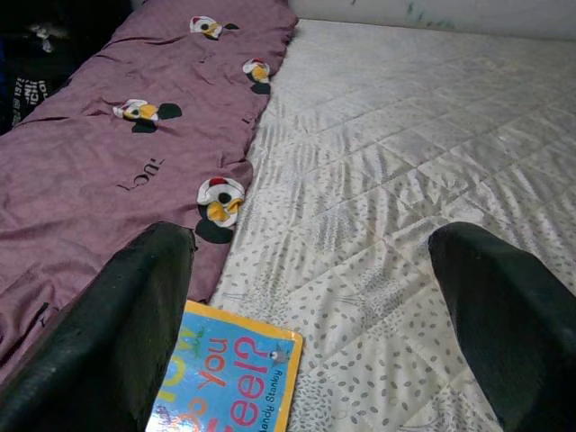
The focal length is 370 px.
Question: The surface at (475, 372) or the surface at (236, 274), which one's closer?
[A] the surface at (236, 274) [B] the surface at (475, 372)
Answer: [B] the surface at (475, 372)

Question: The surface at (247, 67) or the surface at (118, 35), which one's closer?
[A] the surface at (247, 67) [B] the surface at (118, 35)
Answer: [A] the surface at (247, 67)

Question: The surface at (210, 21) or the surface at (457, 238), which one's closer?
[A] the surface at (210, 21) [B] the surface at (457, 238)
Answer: [B] the surface at (457, 238)

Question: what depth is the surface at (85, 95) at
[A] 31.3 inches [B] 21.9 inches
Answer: [A] 31.3 inches

